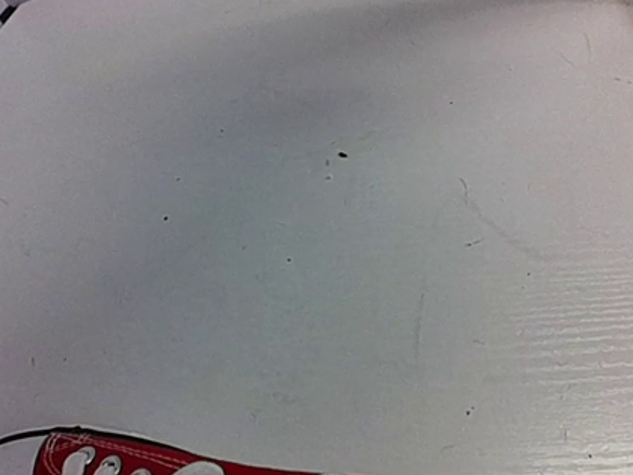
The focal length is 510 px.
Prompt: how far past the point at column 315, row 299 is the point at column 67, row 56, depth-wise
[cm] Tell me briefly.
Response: 20.8 centimetres more distance.

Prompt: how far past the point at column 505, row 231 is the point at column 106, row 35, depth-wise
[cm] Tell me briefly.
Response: 21.2 centimetres more distance.

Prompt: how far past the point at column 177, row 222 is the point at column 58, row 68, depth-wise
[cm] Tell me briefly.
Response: 15.2 centimetres more distance.

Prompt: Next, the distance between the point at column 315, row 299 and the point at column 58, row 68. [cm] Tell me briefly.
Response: Estimated: 36.9 centimetres.

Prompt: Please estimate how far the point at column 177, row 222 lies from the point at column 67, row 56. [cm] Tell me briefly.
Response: The distance is about 28.5 centimetres.

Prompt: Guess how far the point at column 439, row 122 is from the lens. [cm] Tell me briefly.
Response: Estimated at 27.4 centimetres.

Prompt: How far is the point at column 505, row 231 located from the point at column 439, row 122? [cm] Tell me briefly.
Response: About 7.9 centimetres apart.

